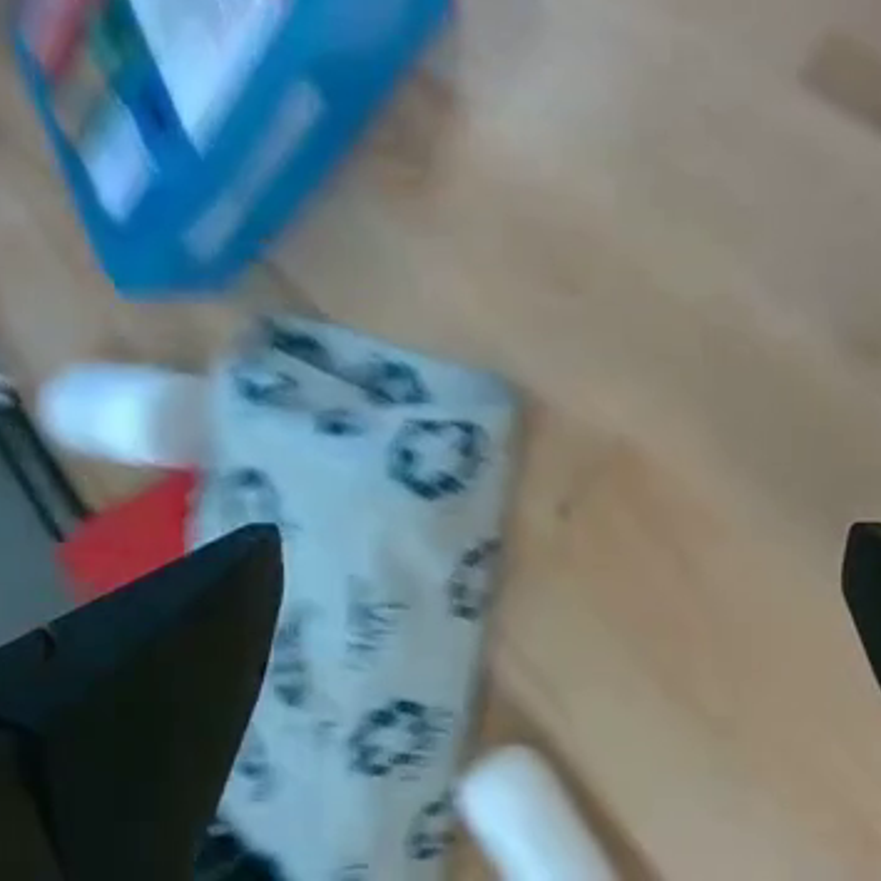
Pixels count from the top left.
From the camera's perspective, is 'to the left of the white patterned pouch at 359,459' a wrong description of where the white tube at 516,807 is?
Answer:
yes
Putting the white patterned pouch at 359,459 and the white tube at 516,807 in a lunchbox without changing their sideways order in the image, on which side does the white tube at 516,807 end up: right or left?
Answer:
right
Scanning the photo bottom row first and moving up, which gets encountered later, the white tube at 516,807 or the white patterned pouch at 359,459?
Answer:
the white patterned pouch
